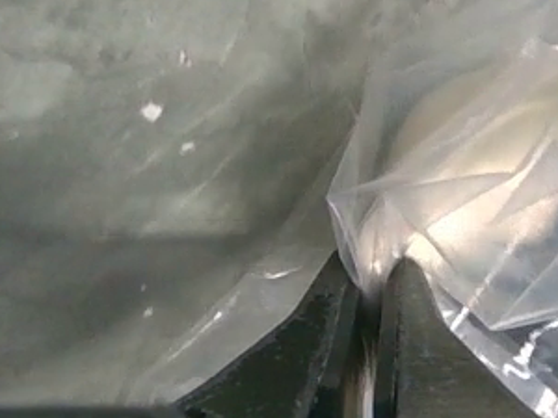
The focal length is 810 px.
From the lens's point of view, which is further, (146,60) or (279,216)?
(279,216)

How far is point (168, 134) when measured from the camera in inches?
4.82

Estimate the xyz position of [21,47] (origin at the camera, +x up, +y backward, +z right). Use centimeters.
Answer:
(1.9, -9.8, -2.9)

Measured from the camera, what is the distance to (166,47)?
111mm

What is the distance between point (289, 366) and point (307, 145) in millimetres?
64

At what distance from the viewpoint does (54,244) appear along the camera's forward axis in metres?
0.123

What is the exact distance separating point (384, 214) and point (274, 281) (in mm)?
37

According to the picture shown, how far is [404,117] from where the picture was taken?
0.147 m

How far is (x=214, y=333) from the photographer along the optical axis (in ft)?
0.551

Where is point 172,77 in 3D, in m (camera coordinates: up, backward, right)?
(0.019, -0.115, -0.014)

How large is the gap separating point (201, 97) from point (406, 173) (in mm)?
42

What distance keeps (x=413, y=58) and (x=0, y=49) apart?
0.076 metres

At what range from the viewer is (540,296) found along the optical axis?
6.12 inches

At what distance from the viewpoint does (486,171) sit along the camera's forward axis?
147mm

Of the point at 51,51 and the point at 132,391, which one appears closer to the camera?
the point at 51,51

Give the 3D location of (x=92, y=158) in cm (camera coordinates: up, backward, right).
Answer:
(0.7, -11.6, -2.5)

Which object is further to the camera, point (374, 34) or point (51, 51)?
point (374, 34)

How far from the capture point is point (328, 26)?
130mm

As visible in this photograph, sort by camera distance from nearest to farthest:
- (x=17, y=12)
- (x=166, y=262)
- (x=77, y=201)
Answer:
(x=17, y=12)
(x=77, y=201)
(x=166, y=262)

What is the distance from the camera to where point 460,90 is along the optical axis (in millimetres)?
146

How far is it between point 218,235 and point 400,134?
0.037 metres

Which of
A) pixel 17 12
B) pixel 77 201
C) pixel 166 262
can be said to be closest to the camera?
pixel 17 12
